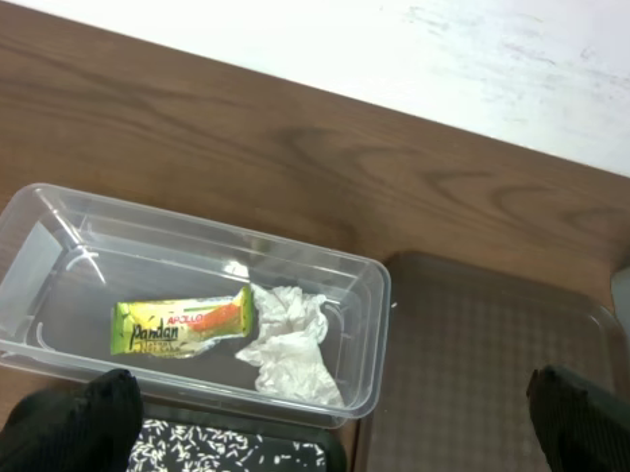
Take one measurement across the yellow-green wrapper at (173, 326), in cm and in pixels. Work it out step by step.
Actual size ≈ 13.0 cm
Opposite edges: (111, 335), (253, 316)
Apparent size = √((253 − 111)² + (335 − 316)²) = 143 px
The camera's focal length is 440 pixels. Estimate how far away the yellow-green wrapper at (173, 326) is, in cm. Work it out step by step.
Depth = focal length × actual size / apparent size = 440 × 13.0 / 143 = 40.0 cm
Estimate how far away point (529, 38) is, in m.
0.499
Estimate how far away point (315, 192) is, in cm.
53.8
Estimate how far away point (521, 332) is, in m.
0.500
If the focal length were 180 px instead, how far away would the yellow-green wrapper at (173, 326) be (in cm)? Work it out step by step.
Depth = focal length × actual size / apparent size = 180 × 13.0 / 143 = 16.4 cm
